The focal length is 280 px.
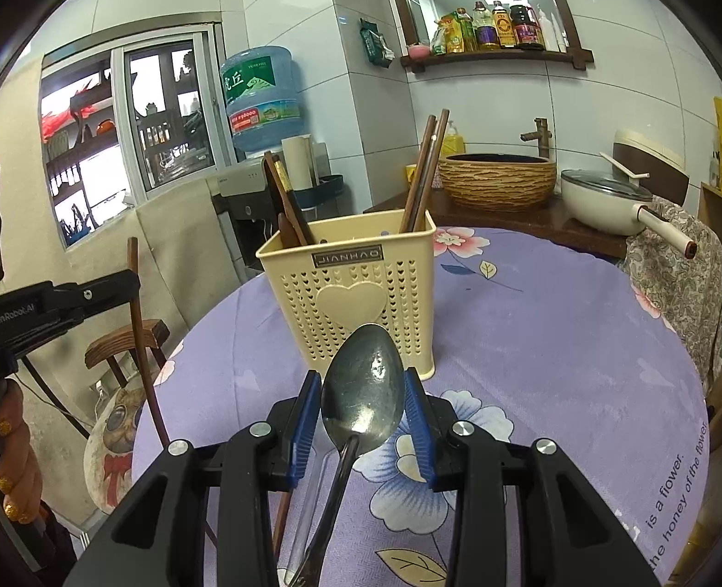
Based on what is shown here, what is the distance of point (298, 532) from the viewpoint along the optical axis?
15.4 cm

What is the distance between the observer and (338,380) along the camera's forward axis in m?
0.117

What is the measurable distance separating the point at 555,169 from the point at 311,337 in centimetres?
81.0

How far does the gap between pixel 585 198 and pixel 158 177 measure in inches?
54.22

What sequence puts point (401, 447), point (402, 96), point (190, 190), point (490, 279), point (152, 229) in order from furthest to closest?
point (402, 96) > point (190, 190) > point (152, 229) > point (490, 279) > point (401, 447)

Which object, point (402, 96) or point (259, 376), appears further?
point (402, 96)

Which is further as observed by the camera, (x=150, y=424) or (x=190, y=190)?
(x=190, y=190)

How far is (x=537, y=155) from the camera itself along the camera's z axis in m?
0.831

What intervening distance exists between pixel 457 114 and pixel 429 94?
0.152 metres

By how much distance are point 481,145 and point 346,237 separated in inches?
39.29

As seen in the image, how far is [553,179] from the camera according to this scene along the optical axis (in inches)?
24.47

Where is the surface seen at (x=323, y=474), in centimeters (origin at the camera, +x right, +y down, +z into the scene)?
(-3.1, 15.0, 19.9)

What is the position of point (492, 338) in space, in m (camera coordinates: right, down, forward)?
(0.153, 0.051, 0.302)

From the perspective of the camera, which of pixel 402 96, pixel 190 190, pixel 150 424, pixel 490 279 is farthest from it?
pixel 402 96

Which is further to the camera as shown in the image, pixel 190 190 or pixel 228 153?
pixel 228 153

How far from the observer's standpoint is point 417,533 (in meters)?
0.143

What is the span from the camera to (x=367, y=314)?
0.236 m

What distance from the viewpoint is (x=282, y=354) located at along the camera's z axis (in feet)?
1.129

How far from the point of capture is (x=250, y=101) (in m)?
0.706

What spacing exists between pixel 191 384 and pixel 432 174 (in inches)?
14.95

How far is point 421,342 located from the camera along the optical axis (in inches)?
9.90

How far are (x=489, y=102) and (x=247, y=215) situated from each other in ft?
3.309

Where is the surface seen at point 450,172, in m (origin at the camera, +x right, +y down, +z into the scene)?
(0.251, -0.346, 0.725)
